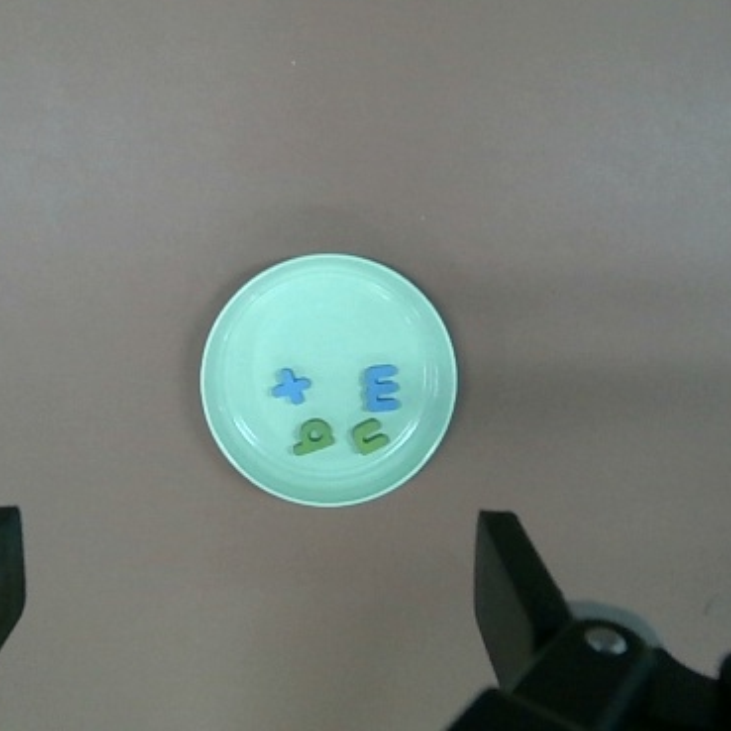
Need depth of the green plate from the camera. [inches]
24.5 inches, roughly.
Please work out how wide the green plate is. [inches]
It measures about 7.9 inches.
